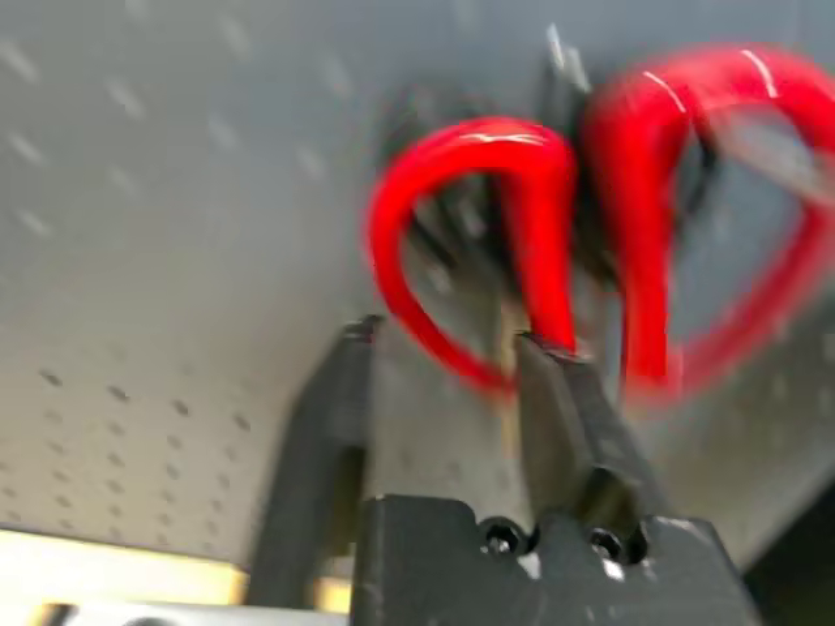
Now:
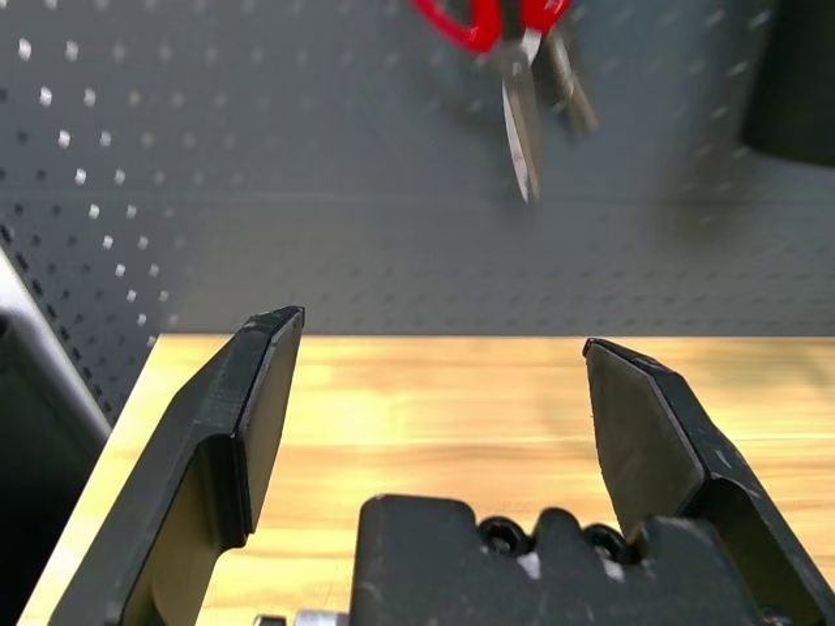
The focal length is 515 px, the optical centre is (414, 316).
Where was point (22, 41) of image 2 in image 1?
out of view
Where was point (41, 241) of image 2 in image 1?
out of view
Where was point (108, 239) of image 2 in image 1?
out of view
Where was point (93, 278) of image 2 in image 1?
out of view
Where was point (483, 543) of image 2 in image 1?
on the gripper
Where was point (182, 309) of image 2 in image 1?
out of view
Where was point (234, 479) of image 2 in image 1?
on the gripper
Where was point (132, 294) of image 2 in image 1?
out of view
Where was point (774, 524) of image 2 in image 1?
on the gripper
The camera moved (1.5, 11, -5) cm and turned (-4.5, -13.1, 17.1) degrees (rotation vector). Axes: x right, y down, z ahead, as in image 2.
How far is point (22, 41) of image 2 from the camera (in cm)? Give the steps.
Match in image 1: out of view, so can't triangulate
Estimated depth ≈ 21.7 cm
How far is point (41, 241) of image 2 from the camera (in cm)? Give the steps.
Match in image 1: out of view, so can't triangulate
Estimated depth ≈ 28.4 cm
